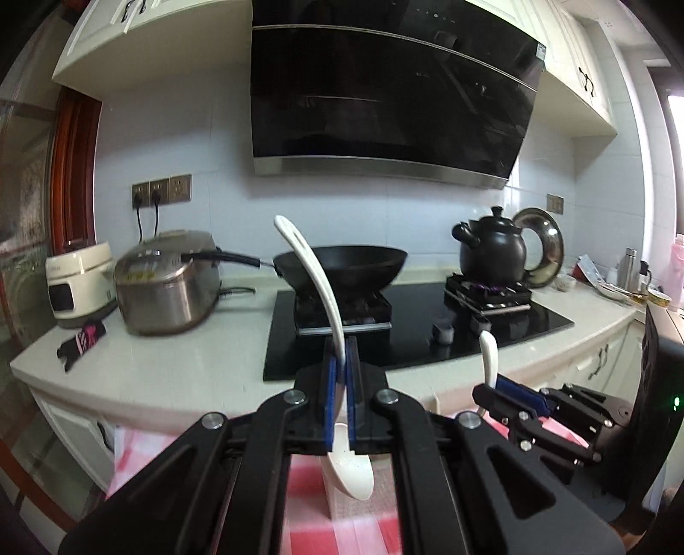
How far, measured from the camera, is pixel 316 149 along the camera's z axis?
2.219ft

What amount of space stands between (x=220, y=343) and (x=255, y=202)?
19.56 inches

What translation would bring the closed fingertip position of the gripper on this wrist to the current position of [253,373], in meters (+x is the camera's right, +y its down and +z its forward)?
(-0.150, 0.123, 0.284)

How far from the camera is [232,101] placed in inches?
27.14

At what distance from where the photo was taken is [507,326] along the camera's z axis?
549mm

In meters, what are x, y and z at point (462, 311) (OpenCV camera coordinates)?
(0.327, 0.081, 0.658)

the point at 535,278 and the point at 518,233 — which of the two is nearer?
the point at 518,233

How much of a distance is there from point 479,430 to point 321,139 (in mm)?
746

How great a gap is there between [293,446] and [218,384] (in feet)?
1.26

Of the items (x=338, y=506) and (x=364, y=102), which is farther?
(x=364, y=102)

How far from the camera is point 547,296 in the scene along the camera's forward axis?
0.75 m

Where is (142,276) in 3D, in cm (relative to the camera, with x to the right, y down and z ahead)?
(-42.2, -0.9, 44.6)

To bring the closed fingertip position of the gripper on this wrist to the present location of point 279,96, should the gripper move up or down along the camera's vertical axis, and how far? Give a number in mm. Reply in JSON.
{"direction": "up", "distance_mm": 512}

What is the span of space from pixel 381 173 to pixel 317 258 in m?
0.35

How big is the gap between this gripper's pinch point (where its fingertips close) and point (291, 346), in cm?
38.8

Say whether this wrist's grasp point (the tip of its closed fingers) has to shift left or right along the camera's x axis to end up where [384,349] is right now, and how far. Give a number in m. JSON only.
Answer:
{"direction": "right", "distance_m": 0.083}

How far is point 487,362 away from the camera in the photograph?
0.536 feet

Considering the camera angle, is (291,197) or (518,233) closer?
(518,233)

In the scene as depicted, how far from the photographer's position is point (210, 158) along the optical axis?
73.7cm

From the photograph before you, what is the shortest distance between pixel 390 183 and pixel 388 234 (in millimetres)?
182

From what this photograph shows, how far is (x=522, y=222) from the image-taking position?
81.7cm

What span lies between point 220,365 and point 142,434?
22.5 centimetres

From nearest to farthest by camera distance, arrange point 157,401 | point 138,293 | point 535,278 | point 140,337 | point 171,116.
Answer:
point 157,401 → point 138,293 → point 140,337 → point 171,116 → point 535,278

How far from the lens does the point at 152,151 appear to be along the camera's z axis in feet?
2.23

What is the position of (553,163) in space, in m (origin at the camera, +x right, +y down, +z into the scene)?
(1.130, -0.625, 0.954)

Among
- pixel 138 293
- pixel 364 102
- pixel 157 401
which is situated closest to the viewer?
pixel 157 401

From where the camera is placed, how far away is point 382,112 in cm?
61.7
